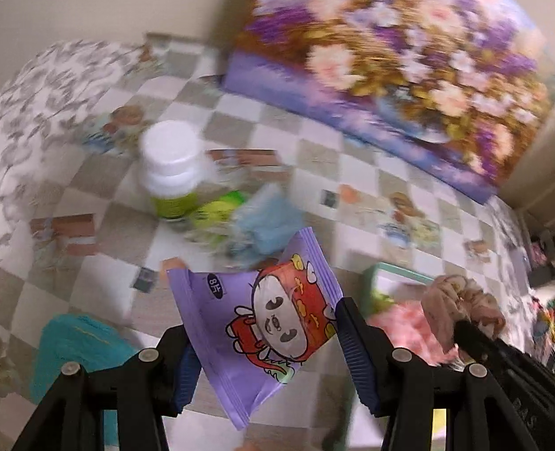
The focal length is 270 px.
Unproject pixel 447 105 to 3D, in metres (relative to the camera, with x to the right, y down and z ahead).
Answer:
(0.287, -0.204, 0.364)

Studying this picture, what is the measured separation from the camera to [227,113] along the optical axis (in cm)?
37.6

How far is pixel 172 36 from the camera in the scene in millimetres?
363

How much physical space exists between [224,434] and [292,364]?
0.191 metres

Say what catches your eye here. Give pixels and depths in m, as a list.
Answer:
- white-capped green bottle (171, 168): 0.201 m
- purple snack packet (260, 319): 0.091 m

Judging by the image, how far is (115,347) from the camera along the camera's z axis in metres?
0.140

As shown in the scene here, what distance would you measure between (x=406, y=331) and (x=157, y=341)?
0.814 ft

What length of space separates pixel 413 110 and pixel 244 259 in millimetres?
361

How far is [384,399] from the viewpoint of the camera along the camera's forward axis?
60mm

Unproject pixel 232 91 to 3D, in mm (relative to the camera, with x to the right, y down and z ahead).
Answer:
(-71, -216, 396)

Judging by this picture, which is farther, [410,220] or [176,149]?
[410,220]

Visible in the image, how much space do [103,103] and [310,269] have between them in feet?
1.331

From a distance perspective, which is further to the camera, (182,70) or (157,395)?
(182,70)

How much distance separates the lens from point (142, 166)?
20.9cm

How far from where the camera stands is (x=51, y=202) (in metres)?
0.241

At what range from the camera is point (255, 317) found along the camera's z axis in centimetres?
9.1

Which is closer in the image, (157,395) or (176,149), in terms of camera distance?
(157,395)

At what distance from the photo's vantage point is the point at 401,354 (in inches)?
2.86
